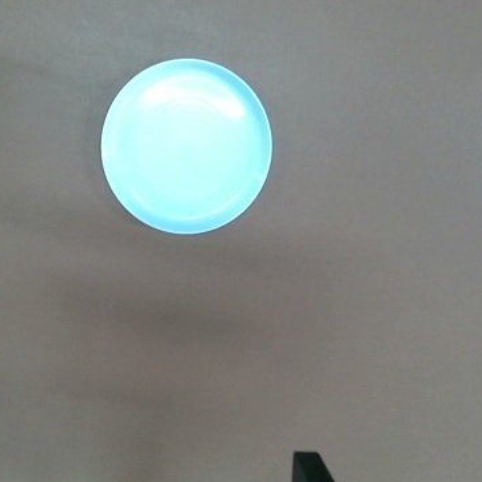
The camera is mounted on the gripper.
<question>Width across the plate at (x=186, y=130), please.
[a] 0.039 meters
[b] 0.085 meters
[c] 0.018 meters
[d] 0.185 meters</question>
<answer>[d]</answer>
